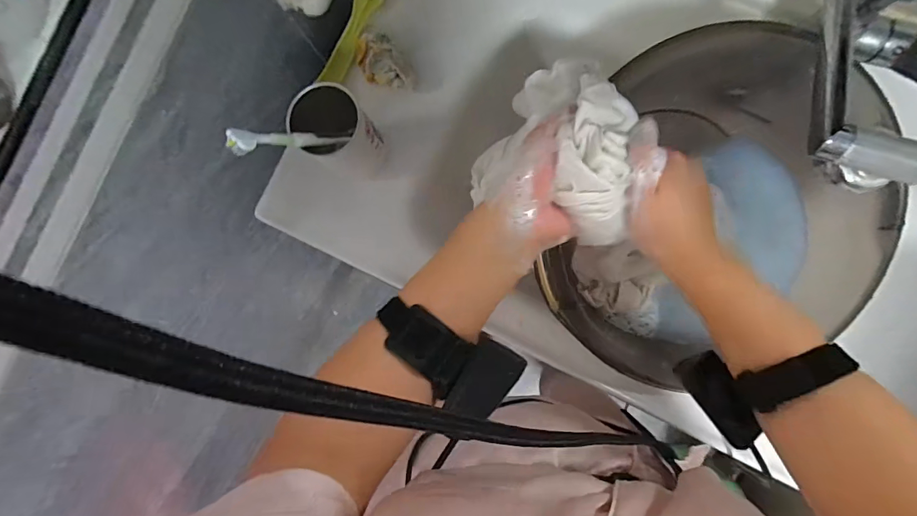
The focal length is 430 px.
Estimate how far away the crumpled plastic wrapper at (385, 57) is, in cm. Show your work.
Edges: (364, 33), (404, 88)
Real size ~ 8.5 cm
Apparent size = sqrt((404 - 364)**2 + (88 - 33)**2) = 68 px
Depth = focal length * real size / apparent size = 430 * 8.5 / 68 = 53.8 cm
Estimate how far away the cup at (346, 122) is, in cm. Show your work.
Edges: (303, 89), (373, 177)
Real size ~ 12.8 cm
Apparent size = sqrt((373 - 303)**2 + (177 - 89)**2) = 112 px
Depth = focal length * real size / apparent size = 430 * 12.8 / 112 = 49.1 cm
